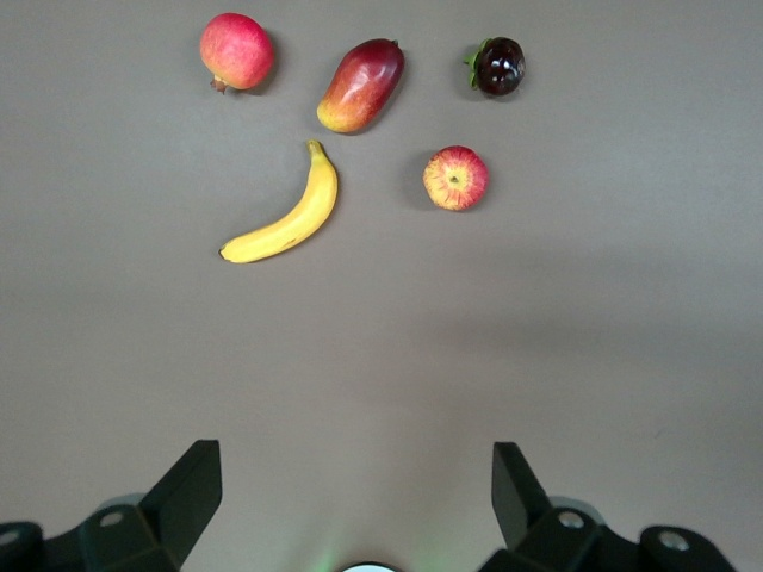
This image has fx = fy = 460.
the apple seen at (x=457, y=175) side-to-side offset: Right 0.091 meters
